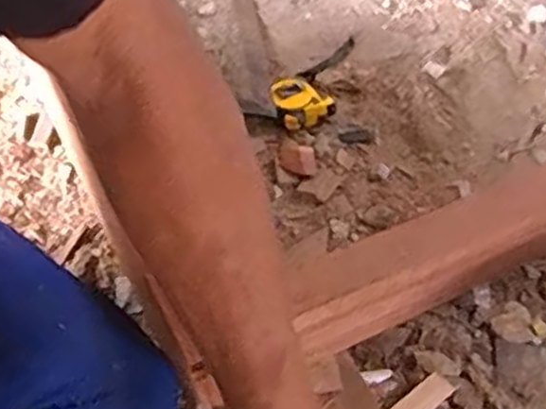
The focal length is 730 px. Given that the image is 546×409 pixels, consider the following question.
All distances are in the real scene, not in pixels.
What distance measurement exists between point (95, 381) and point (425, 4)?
743mm

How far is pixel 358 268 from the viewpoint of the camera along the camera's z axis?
0.579 m

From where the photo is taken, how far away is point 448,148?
878mm

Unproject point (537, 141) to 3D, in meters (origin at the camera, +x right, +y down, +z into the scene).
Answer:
(0.324, -0.077, 0.889)

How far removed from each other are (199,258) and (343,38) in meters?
0.708

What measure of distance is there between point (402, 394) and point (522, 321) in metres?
0.153

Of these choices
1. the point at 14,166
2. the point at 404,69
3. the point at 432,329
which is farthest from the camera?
the point at 404,69

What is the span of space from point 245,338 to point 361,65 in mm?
661

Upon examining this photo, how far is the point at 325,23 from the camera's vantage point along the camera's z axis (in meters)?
1.015

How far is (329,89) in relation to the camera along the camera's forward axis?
90.8 centimetres

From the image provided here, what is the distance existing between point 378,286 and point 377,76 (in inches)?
17.19

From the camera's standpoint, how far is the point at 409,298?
63.9 centimetres

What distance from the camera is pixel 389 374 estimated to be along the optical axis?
25.86 inches

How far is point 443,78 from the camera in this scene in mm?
945

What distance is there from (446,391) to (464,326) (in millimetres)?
85

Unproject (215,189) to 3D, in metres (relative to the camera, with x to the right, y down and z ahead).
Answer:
(-0.027, -0.007, 0.346)

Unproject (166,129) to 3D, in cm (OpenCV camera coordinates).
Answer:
(-5.0, -3.5, 34.2)

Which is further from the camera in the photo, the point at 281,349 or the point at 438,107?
the point at 438,107

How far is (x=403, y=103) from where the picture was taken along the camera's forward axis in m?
0.916

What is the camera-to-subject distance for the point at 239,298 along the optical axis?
0.347 m

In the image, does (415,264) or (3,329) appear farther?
(415,264)

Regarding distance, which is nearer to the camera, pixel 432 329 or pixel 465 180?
pixel 432 329

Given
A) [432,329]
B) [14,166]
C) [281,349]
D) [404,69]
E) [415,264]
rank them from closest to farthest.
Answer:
[281,349] < [415,264] < [432,329] < [14,166] < [404,69]
